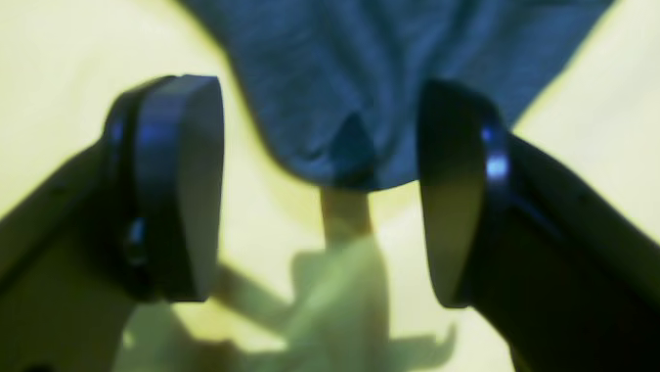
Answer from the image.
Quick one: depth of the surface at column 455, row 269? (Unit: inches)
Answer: 3.8 inches.
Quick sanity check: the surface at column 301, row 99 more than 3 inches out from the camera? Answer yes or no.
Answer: Yes.
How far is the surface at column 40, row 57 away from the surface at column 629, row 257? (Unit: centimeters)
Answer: 12.6 centimeters.
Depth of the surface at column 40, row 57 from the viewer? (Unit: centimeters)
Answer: 12.4 centimeters.
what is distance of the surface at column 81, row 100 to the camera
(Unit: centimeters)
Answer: 13.0 centimeters.
